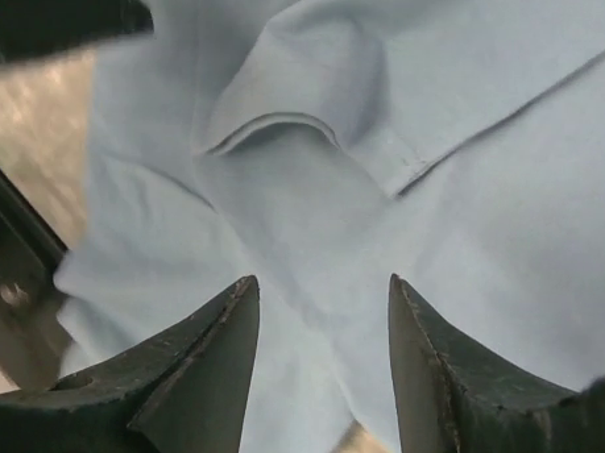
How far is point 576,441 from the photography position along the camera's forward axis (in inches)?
1.38

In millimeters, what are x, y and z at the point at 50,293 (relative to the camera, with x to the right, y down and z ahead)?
(-173, 46, 369)

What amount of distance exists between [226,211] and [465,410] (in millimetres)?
242

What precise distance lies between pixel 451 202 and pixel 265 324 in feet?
0.408

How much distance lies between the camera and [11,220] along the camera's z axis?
37.4 cm

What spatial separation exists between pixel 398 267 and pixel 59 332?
0.834ft

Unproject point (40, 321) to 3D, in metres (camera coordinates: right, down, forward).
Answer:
(-0.185, 0.068, 0.379)

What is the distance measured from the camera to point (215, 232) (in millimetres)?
296

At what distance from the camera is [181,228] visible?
308 mm

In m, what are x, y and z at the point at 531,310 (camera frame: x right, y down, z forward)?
(0.101, 0.037, 0.221)

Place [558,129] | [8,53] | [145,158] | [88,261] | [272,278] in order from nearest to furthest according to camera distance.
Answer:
[8,53], [558,129], [272,278], [145,158], [88,261]

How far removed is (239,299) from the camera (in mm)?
125

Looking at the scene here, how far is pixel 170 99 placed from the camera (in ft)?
0.980

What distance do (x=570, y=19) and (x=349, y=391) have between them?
0.654 feet

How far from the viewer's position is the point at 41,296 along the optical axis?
37.2 cm

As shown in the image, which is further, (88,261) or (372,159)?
(88,261)

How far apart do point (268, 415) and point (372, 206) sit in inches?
5.54

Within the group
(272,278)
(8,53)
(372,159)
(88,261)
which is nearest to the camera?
(8,53)

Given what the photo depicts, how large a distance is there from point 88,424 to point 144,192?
10.96 inches

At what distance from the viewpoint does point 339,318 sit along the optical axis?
0.265 metres

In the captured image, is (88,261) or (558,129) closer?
(558,129)

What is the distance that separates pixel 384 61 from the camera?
22.4 centimetres
